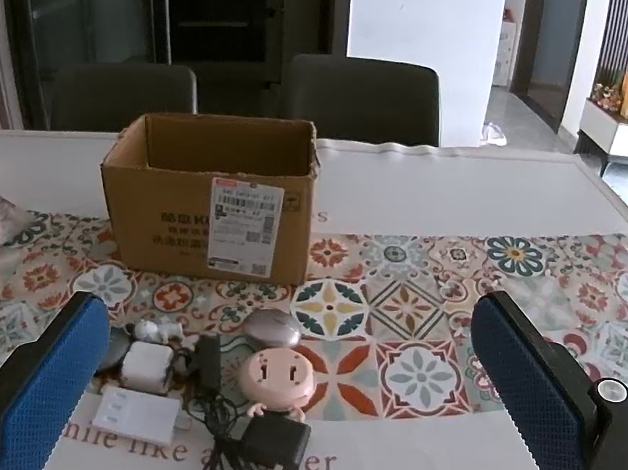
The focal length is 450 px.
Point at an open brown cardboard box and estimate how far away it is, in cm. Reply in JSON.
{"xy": [210, 199], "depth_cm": 46.7}
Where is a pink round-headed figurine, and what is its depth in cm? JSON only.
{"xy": [278, 379], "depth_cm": 36.6}
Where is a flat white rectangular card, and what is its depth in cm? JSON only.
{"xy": [136, 416], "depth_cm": 33.9}
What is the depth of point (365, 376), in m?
0.409
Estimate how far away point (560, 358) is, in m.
0.076
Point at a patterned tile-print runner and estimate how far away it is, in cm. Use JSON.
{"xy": [428, 321], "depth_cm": 47.3}
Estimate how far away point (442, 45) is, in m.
1.591
